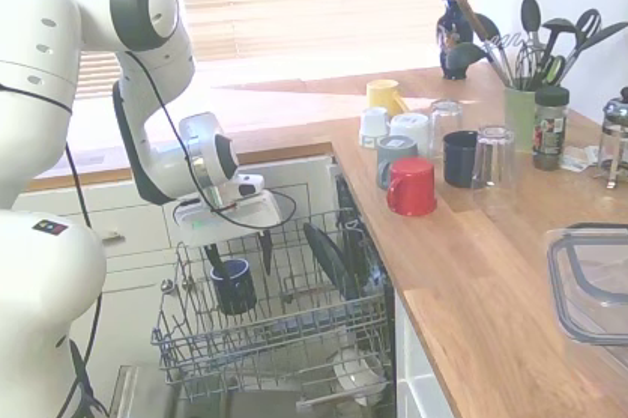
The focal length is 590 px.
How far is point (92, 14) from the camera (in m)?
0.670
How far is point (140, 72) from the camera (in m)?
0.840
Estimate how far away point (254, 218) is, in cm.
116.7
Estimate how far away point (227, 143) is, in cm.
105.0
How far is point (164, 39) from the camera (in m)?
0.713
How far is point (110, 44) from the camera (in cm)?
69.9
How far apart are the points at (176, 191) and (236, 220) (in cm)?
17.0
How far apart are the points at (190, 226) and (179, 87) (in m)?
0.377
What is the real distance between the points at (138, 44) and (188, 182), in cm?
37.4
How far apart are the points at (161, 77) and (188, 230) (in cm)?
41.2
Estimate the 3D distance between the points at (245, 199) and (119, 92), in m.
0.342
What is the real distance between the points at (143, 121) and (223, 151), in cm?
15.8
